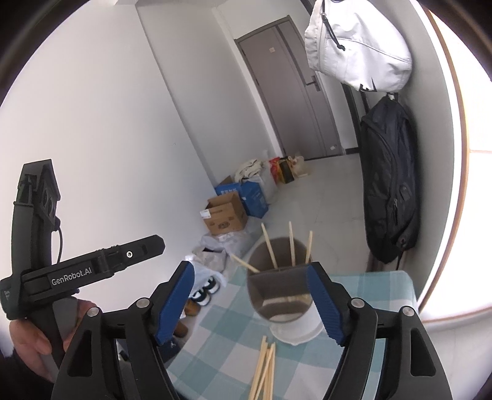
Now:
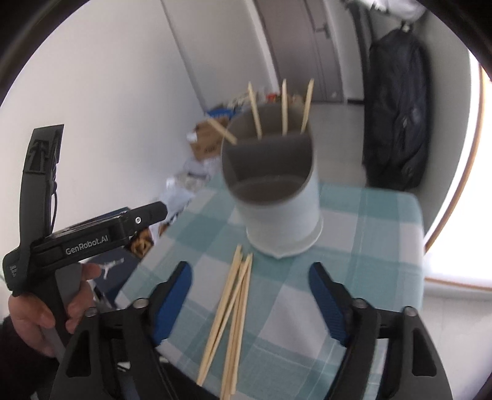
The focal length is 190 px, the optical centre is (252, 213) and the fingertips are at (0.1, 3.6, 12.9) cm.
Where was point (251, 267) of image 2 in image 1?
[275, 352]
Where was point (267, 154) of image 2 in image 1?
[282, 280]
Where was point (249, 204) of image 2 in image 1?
[271, 318]
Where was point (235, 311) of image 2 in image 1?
[265, 383]
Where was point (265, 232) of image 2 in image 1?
[284, 328]
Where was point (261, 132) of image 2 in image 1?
[276, 263]
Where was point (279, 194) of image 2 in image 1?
[292, 311]
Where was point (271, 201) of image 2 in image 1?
[287, 314]
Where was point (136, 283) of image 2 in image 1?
[182, 365]
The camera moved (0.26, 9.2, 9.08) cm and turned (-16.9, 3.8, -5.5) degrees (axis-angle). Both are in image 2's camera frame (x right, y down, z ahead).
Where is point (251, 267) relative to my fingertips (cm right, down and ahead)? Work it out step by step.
Same point in image 1: (275, 352)
Lens distortion: too large to triangulate
Depth by eye ≈ 25.6 cm
Right of the camera ≈ -0.1 cm
Down from the camera ≈ 7.5 cm
Offset = (right, down, depth) - fingertips = (-0.1, 7.5, 25.6) - (0.1, 3.6, 12.9) = (-0.2, 3.9, 12.7) cm
Is that point where the fingertips would close? no
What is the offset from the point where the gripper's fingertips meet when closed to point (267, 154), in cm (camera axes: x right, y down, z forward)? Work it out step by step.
Same point in image 1: (282, 280)
Lens distortion: too large to triangulate
Depth by eye ≈ 21.9 cm
Right of the camera ≈ 1.9 cm
Down from the camera ≈ -7.1 cm
Offset = (right, down, depth) - fingertips = (1.9, -7.1, 21.9) - (0.1, 3.6, 12.9) = (1.8, -10.7, 9.0) cm
Is that point where the fingertips would close? no
